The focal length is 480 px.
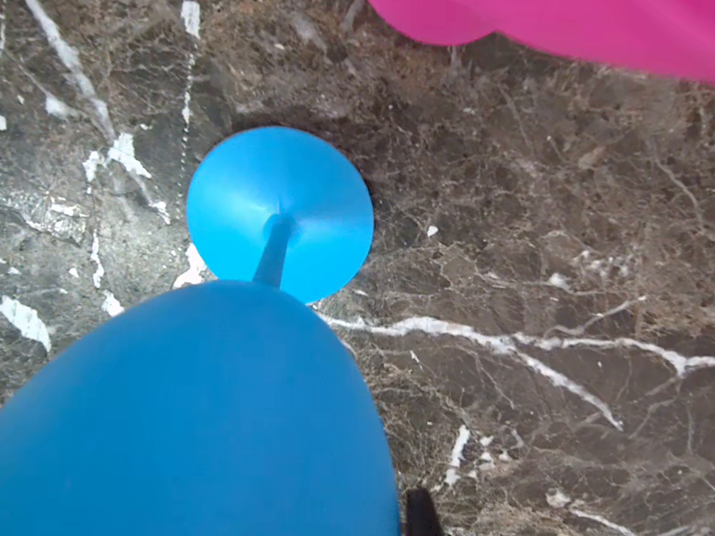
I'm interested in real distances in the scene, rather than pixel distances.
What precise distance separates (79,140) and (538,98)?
0.183 metres

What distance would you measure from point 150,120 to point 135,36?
0.094 ft

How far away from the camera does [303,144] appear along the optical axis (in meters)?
0.189

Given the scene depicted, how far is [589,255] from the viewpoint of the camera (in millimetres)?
216

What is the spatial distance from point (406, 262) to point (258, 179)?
2.88 inches

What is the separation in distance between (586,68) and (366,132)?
9.3 centimetres

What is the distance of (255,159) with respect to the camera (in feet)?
0.623

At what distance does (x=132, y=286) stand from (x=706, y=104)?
0.259 metres

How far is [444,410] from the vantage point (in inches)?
9.86

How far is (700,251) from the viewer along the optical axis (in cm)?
21.6

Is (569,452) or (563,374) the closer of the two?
(563,374)

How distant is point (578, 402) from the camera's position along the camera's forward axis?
0.822 feet

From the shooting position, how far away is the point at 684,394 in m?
0.250

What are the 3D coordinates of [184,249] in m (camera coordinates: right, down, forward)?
(-0.073, -0.008, 0.212)

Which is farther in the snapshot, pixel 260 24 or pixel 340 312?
pixel 340 312

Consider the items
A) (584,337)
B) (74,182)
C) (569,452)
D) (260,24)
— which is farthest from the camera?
(569,452)

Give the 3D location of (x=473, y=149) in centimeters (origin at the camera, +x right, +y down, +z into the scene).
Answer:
(5.0, -4.7, 19.6)

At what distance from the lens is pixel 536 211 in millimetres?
207

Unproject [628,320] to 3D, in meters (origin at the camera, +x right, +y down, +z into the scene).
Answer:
(0.138, 0.025, 0.231)

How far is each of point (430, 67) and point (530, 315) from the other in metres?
0.120

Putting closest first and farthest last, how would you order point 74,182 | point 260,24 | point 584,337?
point 260,24, point 74,182, point 584,337

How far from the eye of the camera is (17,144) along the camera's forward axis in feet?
0.638
